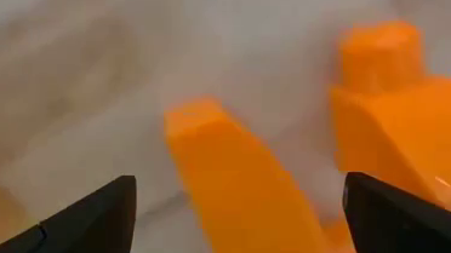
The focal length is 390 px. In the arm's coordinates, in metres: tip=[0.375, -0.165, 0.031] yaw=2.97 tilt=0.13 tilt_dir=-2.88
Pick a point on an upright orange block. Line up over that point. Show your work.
Upright orange block: at (252, 216)
Where the gripper would land: (234, 172)
Offset right in the picture ≈ 0.006 m
Offset up in the picture ≈ -0.015 m
Picture right, in the arm's axes = (cos(yaw), sin(yaw)) = (cos(2.97), sin(2.97)) = (-0.985, 0.171)
Picture up, in the arm's axes = (-sin(yaw), cos(yaw)) = (-0.171, -0.985)
Move = offset right × picture right + offset up × picture up = 0.006 × (-0.985, 0.171) + (-0.015) × (-0.171, -0.985) = (-0.003, 0.016) m
Target = tip + move = (0.375, -0.165) + (-0.003, 0.016) = (0.372, -0.149) m
Distance to move = √((-0.003)² + 0.016²) = 0.016 m
Lined up before the move (within 0.02 m)? 0.016 < 0.02, so yes
